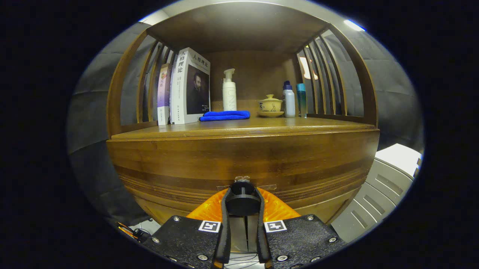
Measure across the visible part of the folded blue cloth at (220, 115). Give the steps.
Physical span: about 13.5 cm
Edges: (202, 116), (250, 114)
Span in the image = sqrt((250 - 202)^2 + (116 - 114)^2) = 48 px
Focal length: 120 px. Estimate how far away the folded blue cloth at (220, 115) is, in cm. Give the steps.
Depth = focal length * physical span / span in the image = 120 * 13.5 / 48 = 33.8 cm
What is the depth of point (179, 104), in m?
0.265
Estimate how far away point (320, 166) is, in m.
0.138
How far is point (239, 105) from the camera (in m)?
0.463
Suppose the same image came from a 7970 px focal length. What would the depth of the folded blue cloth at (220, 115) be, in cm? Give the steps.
Depth = focal length * physical span / span in the image = 7970 * 13.5 / 48 = 2241.6 cm
